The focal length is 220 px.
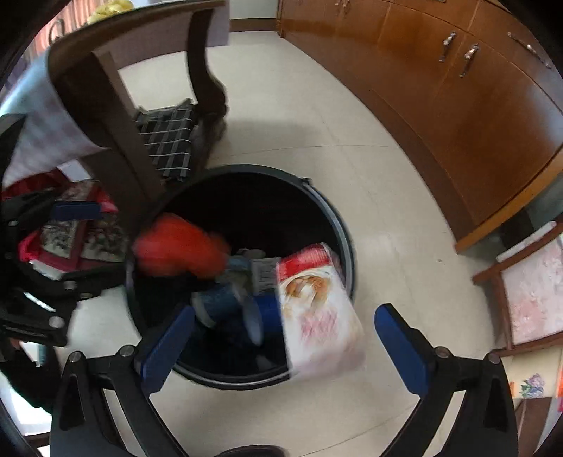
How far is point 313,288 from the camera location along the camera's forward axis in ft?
0.551

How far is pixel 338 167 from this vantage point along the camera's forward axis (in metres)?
0.593

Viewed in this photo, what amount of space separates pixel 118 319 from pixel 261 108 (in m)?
0.811

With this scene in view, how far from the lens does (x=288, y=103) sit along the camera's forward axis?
734 mm

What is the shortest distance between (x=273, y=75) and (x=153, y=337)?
1.199 metres

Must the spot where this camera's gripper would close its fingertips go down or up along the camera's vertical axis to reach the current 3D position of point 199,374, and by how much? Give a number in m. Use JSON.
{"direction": "down", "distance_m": 0.075}

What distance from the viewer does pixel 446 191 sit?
0.528m

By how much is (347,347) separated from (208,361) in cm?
16.0

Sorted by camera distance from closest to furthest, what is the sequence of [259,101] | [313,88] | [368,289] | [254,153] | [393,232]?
[368,289] < [393,232] < [254,153] < [259,101] < [313,88]

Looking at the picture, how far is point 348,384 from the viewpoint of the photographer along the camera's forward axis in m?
0.355

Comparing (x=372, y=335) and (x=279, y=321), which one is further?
(x=372, y=335)

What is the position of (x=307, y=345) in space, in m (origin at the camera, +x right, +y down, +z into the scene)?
(0.015, 0.067, 0.129)

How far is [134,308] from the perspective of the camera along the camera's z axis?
0.548ft

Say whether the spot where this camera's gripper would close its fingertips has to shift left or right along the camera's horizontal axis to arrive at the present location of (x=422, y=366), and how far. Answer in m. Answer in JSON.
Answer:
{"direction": "right", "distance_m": 0.050}

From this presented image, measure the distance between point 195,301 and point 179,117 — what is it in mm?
478

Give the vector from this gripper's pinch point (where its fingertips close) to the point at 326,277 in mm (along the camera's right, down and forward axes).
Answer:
(33, -8, 43)

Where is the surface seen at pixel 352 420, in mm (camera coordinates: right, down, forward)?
(143, 371, 318)

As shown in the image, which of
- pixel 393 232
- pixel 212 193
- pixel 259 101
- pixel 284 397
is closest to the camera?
pixel 212 193

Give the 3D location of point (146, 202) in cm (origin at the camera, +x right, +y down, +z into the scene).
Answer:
(-18.5, -5.4, 24.6)

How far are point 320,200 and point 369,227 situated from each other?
332mm

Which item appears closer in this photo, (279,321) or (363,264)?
(279,321)

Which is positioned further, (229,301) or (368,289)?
(368,289)

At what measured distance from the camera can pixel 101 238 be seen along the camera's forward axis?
0.332m

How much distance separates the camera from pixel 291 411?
32.6cm

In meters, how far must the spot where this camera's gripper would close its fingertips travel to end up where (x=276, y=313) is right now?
0.185

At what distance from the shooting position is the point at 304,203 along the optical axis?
0.815 ft

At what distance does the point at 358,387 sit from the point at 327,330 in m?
0.350
